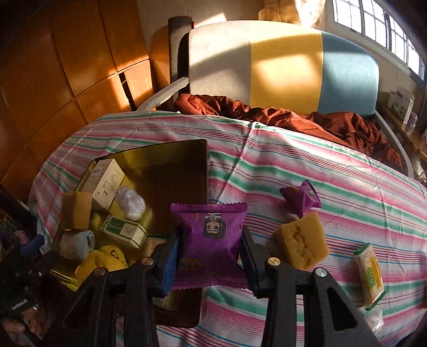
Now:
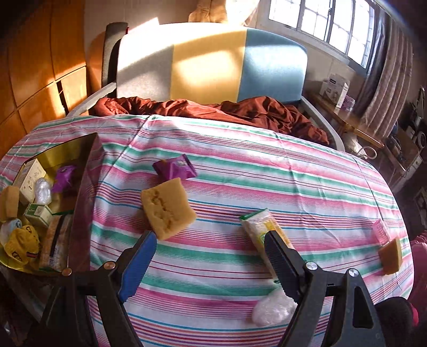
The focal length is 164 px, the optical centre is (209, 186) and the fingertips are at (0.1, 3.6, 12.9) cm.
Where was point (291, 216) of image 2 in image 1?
[381, 249]
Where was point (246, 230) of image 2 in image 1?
[358, 264]
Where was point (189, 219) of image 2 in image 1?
[323, 256]
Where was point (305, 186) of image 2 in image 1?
[391, 220]
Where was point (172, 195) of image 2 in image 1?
[312, 232]
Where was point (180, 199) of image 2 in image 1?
[319, 237]
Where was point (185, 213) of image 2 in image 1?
[322, 251]
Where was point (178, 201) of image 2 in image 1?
[317, 239]
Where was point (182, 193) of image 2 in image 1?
[321, 231]
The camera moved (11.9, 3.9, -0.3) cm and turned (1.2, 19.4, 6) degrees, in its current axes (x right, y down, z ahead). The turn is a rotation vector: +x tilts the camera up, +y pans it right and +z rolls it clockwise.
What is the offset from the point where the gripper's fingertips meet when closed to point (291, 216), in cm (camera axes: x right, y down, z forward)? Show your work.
Same point in image 1: (381, 249)
Lens distortion: too large to triangulate
Depth by eye ~ 24.9 cm
Right of the camera ~ 13.6 cm
Down from the camera ~ 5.0 cm
From the fingertips = (right, down, depth) - fingertips = (13.6, 5.0, 24.9) - (0.1, 3.6, 12.9) = (13.5, 1.4, 12.0) cm
If I closed now, would that point be between the fingertips? no
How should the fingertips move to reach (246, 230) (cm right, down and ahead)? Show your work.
Same point in image 1: (358, 264)
Lens distortion: too large to triangulate
Depth by eye ~ 21.3 cm
Right of the camera ~ 4.9 cm
Down from the camera ~ 6.0 cm
From the fingertips = (right, down, depth) - fingertips = (4.9, 6.0, 21.3) - (0.1, 3.6, 12.9) = (4.8, 2.4, 8.4) cm
If I closed now, would that point be between the fingertips? no
